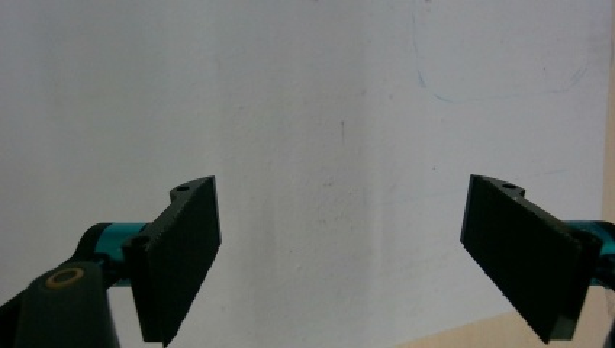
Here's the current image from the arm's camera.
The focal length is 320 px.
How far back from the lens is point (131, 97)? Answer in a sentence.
The depth is 0.186 meters.
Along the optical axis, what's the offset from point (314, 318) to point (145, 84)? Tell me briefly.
Just about -0.045 meters.
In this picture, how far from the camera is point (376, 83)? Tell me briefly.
Approximately 0.225 meters.
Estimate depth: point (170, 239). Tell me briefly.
Roughly 0.070 meters from the viewpoint.
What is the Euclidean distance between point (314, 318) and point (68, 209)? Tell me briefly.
About 0.175 meters.
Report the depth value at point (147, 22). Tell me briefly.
0.184 meters.
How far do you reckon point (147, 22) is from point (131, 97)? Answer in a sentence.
It's about 0.045 meters.
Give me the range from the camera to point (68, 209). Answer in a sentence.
It's 0.184 meters away.
